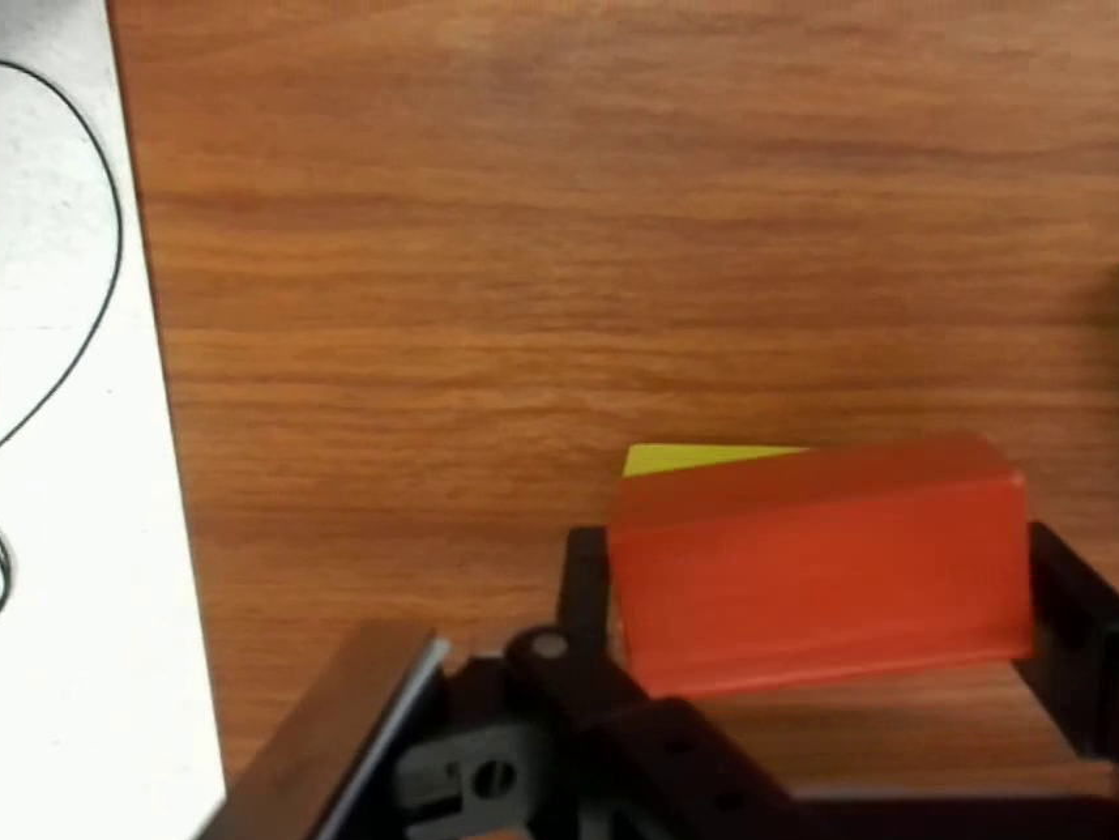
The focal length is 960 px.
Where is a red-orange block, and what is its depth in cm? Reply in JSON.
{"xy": [821, 574], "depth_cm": 14.0}
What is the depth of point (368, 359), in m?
0.193
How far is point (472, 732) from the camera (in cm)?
11.2
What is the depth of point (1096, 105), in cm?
17.2
